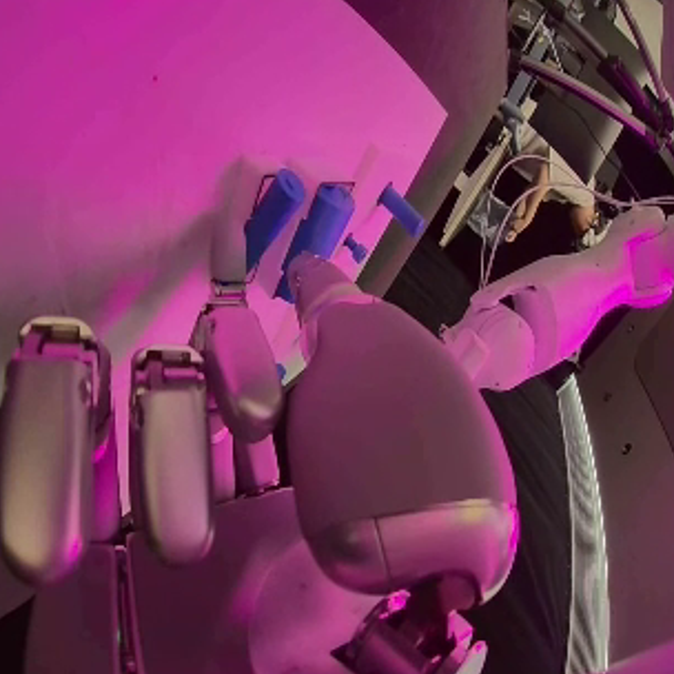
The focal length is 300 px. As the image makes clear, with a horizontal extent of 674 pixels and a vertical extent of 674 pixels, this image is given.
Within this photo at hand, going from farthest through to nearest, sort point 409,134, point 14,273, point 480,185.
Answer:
point 480,185 > point 409,134 > point 14,273

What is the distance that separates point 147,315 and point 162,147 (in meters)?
0.07

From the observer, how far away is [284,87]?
105 millimetres

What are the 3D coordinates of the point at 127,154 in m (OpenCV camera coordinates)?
(-0.062, -0.045, 0.069)

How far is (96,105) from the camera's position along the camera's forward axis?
52 mm

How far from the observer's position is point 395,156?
0.24 metres

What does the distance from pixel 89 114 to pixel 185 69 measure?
31 mm

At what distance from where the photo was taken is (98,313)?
0.09 meters

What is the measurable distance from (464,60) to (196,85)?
0.30 m

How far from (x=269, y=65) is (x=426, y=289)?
2.29m

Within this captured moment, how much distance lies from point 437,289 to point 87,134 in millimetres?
2388

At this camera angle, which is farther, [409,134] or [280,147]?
[409,134]

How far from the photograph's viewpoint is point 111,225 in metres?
0.08

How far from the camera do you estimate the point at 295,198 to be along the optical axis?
0.11 m

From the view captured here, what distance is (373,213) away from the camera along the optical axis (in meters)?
0.28

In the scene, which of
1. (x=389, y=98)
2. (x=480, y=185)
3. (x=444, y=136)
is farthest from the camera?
(x=480, y=185)

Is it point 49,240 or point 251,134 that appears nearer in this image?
point 49,240

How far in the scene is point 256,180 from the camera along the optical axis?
11.3cm

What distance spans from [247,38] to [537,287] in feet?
1.35

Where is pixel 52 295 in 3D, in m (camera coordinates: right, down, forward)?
(-0.095, -0.010, 0.069)

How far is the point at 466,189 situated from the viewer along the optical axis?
1.45 metres

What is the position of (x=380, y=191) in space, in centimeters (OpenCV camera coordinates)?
(4.1, -10.3, 25.7)

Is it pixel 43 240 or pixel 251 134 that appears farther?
pixel 251 134
